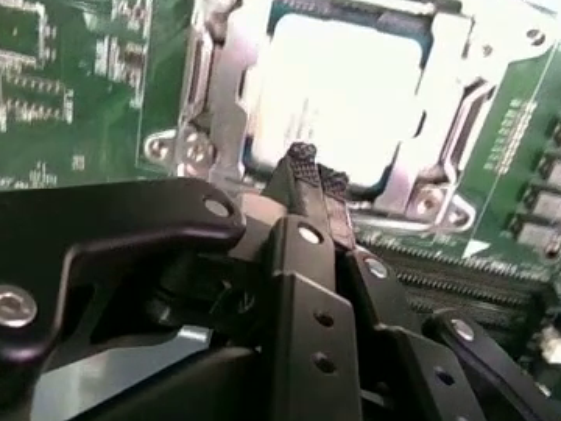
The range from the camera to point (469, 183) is 19 centimeters.
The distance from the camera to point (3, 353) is 6 centimeters.
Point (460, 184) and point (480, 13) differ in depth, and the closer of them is point (480, 13).
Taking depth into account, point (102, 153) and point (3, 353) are 13 centimeters apart.
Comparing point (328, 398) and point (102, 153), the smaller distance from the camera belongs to point (328, 398).
